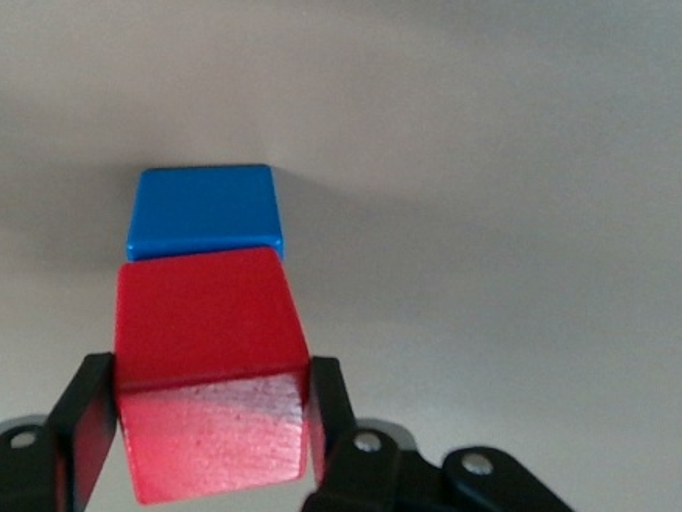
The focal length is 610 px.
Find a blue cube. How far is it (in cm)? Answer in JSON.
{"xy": [207, 209], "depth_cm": 20.4}
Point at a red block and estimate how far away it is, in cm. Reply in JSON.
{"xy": [209, 372], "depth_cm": 14.7}
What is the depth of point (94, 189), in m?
0.231
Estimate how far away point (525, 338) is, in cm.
28.0
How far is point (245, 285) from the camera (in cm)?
17.1
